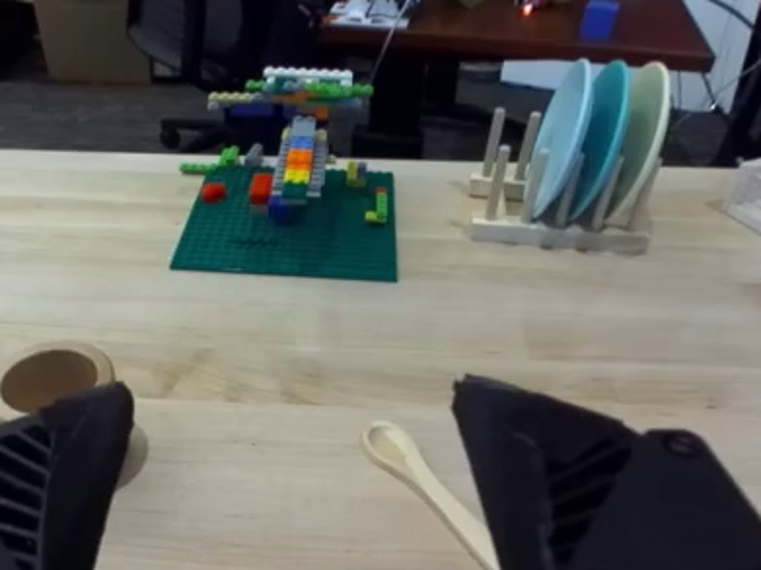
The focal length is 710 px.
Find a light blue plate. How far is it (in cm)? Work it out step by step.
Position in the image: (612, 88)
Edges: (592, 202), (617, 61)
Apparent size = √((617 − 592)² + (202 − 61)²) = 143 px
Real size ≈ 9.9 cm
Depth = focal length × real size / apparent size = 710 × 9.9 / 143 = 49.2 cm
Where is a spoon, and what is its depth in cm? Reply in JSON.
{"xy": [390, 448], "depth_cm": 37.4}
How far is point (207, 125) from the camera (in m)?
2.649
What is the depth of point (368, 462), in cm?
37.0
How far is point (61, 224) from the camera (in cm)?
54.9
